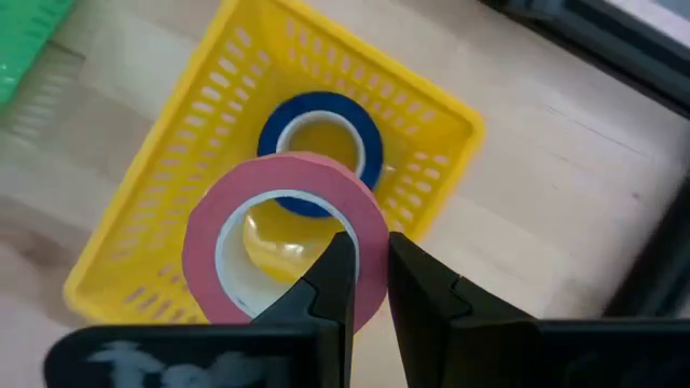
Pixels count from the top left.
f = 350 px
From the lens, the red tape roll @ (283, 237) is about 0.196 metres away.
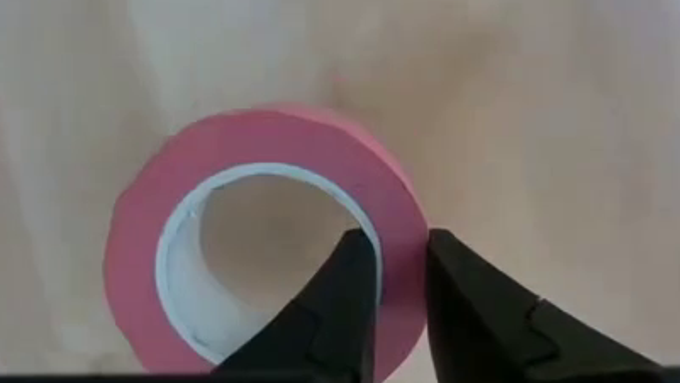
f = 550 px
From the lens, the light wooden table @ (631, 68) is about 0.138 metres away.
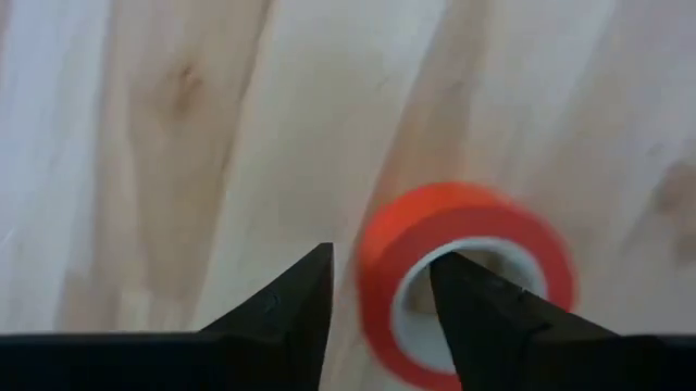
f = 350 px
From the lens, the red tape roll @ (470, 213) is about 0.101 metres away.
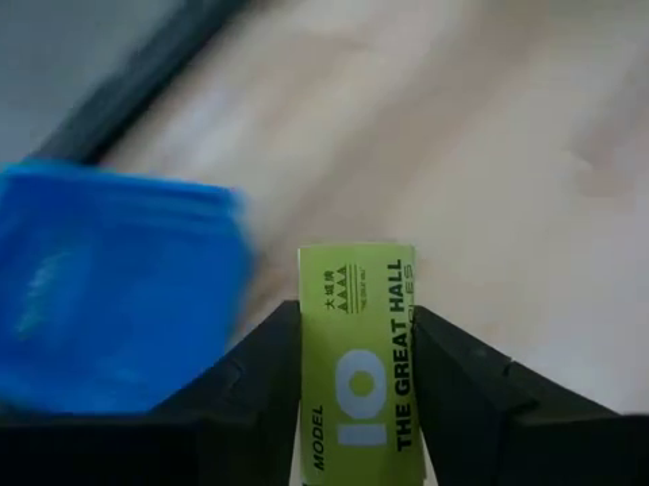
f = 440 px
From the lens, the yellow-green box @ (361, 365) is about 0.094 metres away.
